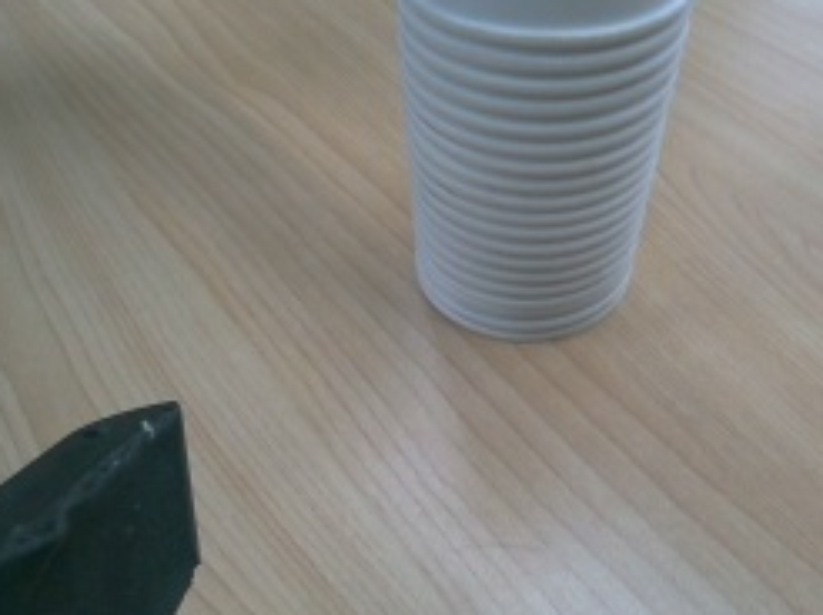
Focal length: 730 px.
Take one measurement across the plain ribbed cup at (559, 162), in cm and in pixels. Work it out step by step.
True size ≈ 6.5 cm
Endpoints: (413, 162), (654, 162)
Apparent size = 654 − 413 = 241 px
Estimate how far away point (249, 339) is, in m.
0.231
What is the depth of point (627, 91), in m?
0.168
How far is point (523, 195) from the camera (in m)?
0.187
